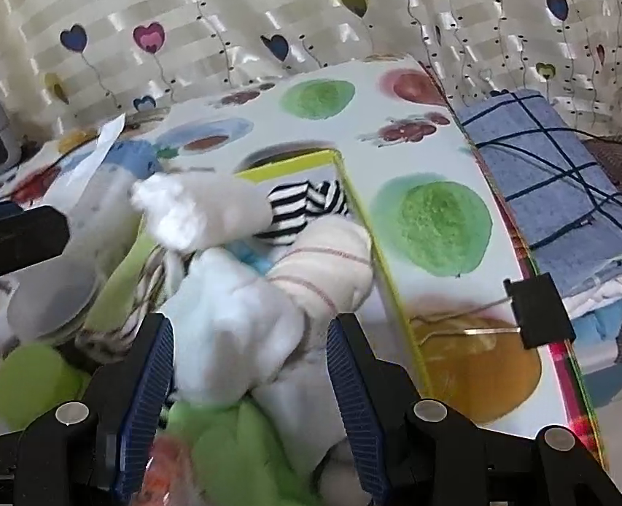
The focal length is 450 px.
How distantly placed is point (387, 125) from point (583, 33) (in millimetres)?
509

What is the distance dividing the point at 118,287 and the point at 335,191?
159 millimetres

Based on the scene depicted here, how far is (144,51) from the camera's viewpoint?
2.003ft

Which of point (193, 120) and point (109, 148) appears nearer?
point (109, 148)

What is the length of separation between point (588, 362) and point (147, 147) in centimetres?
61.3

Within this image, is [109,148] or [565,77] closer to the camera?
[109,148]

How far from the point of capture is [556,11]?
0.572 metres

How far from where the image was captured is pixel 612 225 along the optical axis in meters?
0.492

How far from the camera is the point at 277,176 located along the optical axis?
1.101 ft

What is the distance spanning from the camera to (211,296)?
0.177 m

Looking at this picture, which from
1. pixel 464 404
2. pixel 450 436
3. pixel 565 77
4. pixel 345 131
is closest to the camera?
pixel 450 436

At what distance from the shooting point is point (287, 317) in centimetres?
19.5

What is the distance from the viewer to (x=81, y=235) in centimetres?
26.3

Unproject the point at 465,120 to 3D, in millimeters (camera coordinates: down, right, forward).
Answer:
(-203, 250, 662)

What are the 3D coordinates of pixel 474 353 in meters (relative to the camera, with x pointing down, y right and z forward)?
(0.054, 0.088, 0.226)

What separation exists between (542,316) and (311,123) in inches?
11.67

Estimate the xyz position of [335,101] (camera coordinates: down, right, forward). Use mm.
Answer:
(-160, 29, 461)

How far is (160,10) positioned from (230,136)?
314mm

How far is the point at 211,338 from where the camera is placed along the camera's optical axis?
172 millimetres

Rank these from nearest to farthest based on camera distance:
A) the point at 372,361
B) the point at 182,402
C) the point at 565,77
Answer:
1. the point at 372,361
2. the point at 182,402
3. the point at 565,77

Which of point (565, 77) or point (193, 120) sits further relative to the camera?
point (565, 77)

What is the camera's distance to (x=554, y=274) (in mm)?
481

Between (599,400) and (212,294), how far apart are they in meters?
0.808
